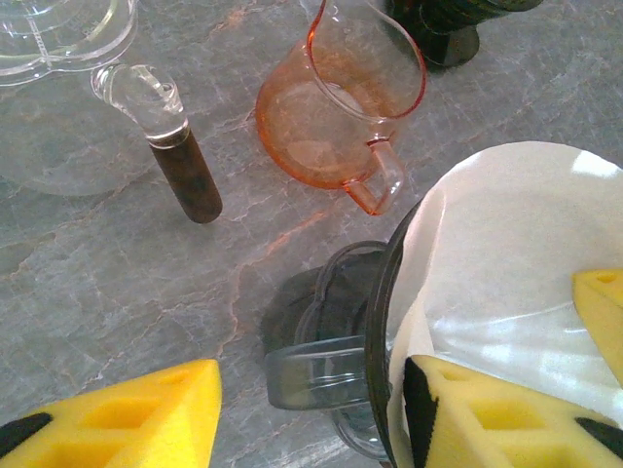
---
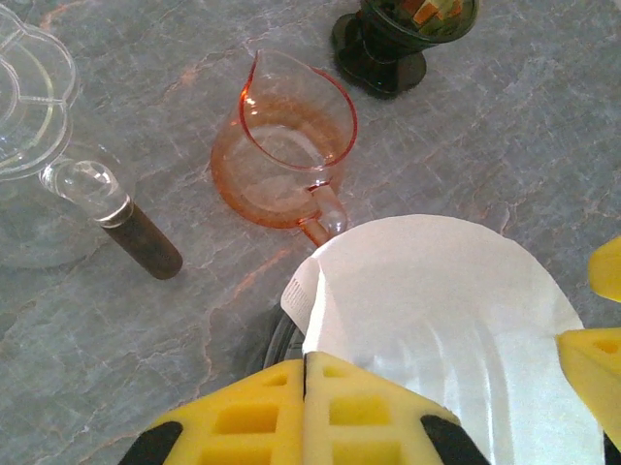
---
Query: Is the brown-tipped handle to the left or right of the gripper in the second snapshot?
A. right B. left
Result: B.
